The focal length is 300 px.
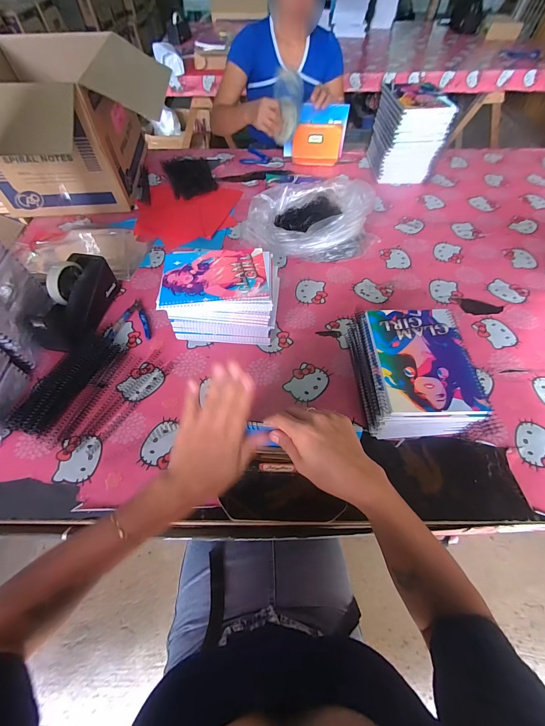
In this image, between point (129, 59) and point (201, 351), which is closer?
point (201, 351)

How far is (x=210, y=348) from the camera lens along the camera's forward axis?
24.93 inches

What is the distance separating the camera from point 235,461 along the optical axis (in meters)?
0.37

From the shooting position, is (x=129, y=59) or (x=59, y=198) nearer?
(x=129, y=59)

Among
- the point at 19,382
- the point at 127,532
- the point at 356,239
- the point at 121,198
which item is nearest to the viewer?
the point at 127,532

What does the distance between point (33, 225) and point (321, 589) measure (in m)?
1.20

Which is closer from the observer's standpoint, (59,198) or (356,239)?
(356,239)

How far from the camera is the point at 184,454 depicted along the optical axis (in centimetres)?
35.2

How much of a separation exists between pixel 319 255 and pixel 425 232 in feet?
1.10

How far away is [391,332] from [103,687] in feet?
4.78

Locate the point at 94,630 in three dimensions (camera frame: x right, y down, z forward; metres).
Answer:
(-0.639, 0.962, 1.088)

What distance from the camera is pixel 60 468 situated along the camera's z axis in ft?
1.65

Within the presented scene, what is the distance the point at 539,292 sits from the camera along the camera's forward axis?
72.8 centimetres

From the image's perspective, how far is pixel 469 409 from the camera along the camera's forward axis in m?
0.44

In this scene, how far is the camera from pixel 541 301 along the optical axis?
0.71m

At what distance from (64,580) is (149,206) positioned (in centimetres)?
95.0

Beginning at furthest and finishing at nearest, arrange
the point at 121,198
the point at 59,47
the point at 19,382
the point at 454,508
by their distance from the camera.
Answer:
the point at 59,47 > the point at 121,198 > the point at 19,382 > the point at 454,508

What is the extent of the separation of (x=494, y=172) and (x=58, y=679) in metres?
2.31

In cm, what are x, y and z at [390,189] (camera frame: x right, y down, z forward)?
(38.3, -56.2, 98.2)

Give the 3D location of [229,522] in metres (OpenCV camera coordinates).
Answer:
(-0.064, 0.237, 0.449)

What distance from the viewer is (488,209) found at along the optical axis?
0.93 metres

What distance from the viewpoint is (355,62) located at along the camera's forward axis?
1.89 meters

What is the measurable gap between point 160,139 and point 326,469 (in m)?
2.72
